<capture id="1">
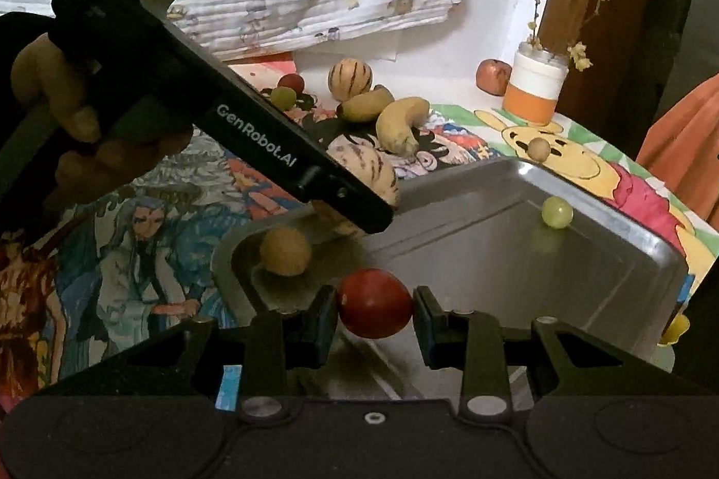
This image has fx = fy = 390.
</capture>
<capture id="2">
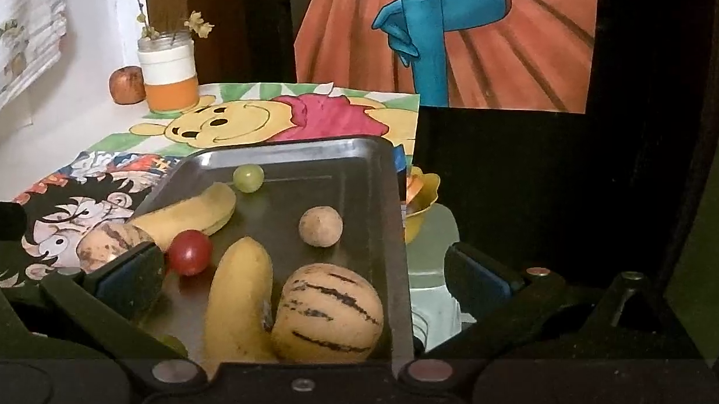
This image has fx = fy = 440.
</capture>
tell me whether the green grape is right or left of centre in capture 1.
right
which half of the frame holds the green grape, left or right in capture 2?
left
